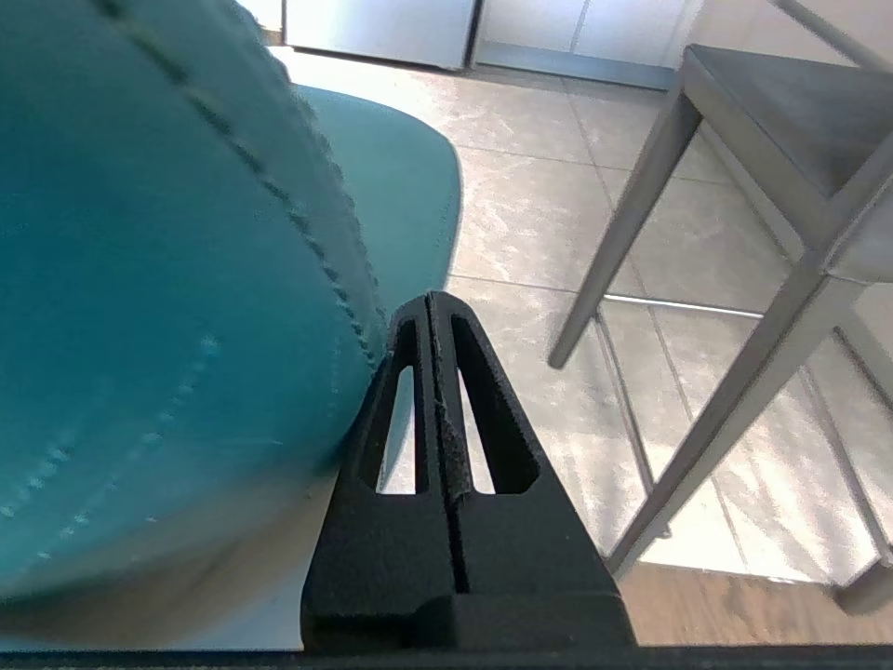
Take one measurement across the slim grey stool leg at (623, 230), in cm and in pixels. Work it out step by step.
Real size: about 51.1 cm
Opposite edges: (557, 367), (688, 99)
Size in pixels = sqrt((688 - 557)^2 + (367 - 99)^2) = 298 px
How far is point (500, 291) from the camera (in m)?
1.297
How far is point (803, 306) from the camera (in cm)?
54.0
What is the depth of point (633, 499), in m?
0.965
